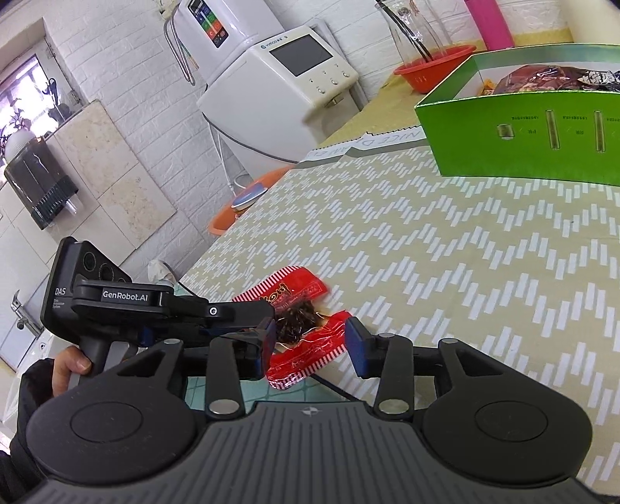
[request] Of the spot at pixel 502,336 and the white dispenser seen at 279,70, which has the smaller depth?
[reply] the spot at pixel 502,336
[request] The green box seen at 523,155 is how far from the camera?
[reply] 159 mm
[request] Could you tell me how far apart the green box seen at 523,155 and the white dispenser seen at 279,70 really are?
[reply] 564 mm
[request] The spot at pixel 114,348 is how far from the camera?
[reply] 175 mm
